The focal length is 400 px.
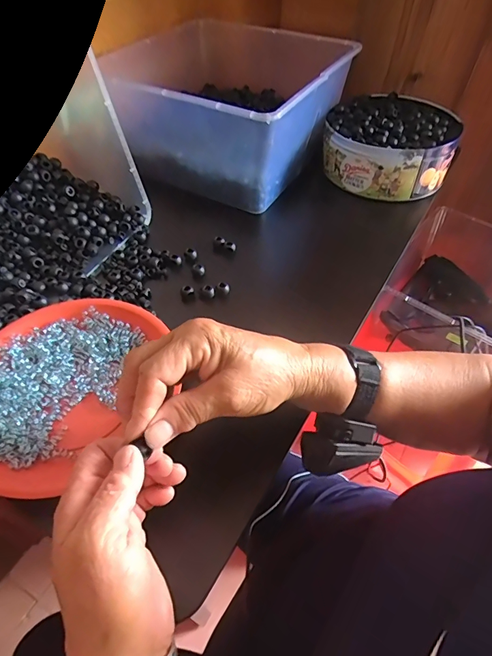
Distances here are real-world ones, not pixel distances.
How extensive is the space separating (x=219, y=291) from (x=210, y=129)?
20.4 centimetres

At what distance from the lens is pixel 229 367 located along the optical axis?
0.826ft

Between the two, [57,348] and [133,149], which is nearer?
[57,348]

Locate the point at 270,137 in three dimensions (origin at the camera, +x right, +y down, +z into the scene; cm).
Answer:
(2.9, -22.0, 45.9)

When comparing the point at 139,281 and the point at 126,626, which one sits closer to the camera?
the point at 126,626

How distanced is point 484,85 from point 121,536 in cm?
92.1

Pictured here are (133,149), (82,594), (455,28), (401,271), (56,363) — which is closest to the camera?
(82,594)

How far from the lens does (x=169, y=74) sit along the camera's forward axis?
2.105 feet

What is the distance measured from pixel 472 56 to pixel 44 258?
772 millimetres

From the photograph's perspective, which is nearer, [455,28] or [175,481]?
[175,481]

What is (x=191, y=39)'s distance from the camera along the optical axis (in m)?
0.65

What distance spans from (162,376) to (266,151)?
1.135 ft

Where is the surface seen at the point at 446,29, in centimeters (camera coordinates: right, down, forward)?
(32.9, -48.9, 64.9)

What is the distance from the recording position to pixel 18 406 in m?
0.35

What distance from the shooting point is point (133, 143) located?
55.9cm

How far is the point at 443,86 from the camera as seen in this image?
77.4 cm

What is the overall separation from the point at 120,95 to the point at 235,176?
0.576ft

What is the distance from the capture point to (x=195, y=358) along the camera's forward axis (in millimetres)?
251

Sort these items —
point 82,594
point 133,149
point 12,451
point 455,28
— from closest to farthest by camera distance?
point 82,594 < point 12,451 < point 133,149 < point 455,28

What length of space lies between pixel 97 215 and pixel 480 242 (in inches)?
32.08

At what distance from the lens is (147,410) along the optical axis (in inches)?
9.47

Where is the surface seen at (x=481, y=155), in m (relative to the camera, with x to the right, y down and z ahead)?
(0.565, -0.413, 0.951)

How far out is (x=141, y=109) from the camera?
1.677 feet
